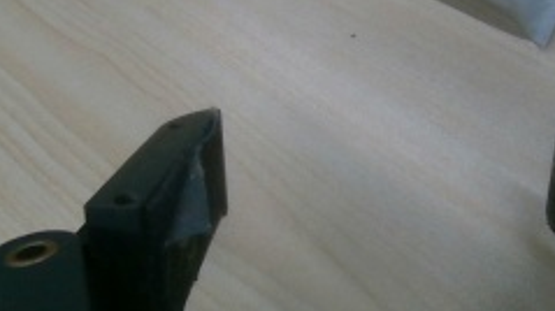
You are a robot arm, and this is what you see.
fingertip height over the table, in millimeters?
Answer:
22 mm
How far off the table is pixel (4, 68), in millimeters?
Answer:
0 mm
